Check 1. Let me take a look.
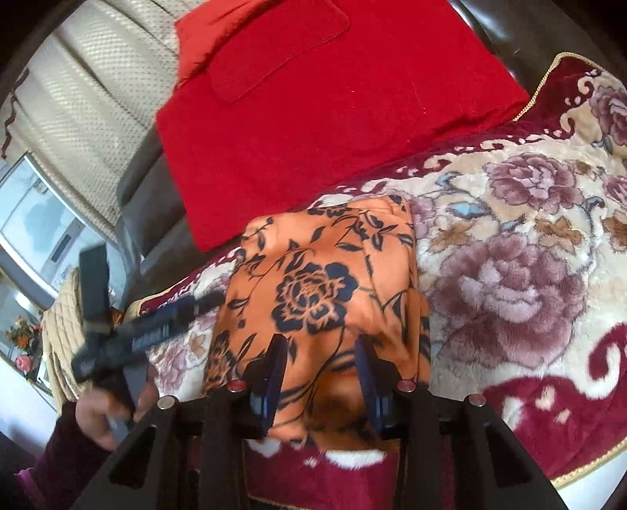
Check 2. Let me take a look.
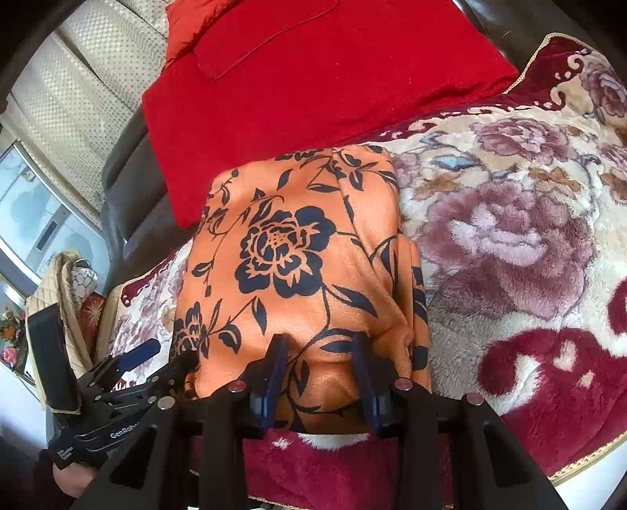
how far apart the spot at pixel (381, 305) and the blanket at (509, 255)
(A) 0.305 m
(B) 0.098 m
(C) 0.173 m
(B)
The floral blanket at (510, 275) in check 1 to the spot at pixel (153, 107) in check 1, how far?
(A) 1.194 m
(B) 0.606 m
(A)
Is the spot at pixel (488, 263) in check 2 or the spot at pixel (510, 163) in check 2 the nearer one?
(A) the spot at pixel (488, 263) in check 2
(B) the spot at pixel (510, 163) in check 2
(A)
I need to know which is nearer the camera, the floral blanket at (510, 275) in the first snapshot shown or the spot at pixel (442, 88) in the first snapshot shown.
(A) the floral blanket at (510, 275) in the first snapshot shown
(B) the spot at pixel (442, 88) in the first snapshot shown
(A)
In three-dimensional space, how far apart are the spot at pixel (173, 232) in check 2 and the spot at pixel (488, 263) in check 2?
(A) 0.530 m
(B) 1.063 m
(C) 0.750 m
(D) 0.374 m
(C)
